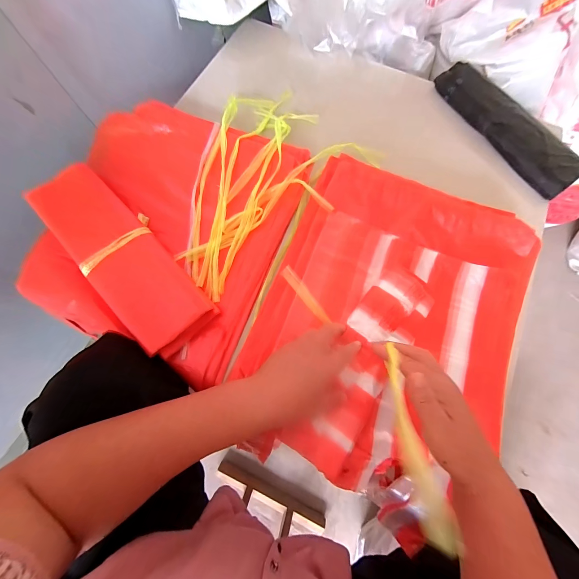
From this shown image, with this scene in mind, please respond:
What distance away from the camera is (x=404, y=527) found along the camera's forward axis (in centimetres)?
37.6

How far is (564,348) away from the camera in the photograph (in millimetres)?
801

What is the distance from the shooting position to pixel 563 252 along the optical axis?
3.098ft

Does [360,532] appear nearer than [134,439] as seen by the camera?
No

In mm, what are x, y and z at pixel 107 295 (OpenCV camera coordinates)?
(-278, 9, 396)

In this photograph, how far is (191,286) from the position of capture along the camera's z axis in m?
0.420

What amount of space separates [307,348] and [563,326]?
95.4 centimetres

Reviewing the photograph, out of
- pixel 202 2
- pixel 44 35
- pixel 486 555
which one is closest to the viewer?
pixel 486 555

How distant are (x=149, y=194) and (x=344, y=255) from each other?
0.377 metres

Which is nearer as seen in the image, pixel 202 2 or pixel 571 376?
pixel 202 2

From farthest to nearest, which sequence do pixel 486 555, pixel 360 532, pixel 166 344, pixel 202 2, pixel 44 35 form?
pixel 360 532
pixel 202 2
pixel 44 35
pixel 166 344
pixel 486 555

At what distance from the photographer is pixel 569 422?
799mm

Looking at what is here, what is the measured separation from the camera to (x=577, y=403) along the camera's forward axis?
31.71 inches

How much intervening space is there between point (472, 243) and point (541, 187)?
0.222 m

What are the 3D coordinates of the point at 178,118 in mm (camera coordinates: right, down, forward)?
(-214, -331, 503)

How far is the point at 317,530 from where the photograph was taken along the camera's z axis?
2.245 feet

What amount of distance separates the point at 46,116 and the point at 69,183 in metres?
0.158

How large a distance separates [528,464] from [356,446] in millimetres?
802

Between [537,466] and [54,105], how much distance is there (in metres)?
1.451

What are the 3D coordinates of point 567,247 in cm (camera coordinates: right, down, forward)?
(102.6, -15.6, 95.8)

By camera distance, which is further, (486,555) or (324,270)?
(324,270)

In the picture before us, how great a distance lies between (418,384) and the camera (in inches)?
10.15

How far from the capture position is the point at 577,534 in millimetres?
709
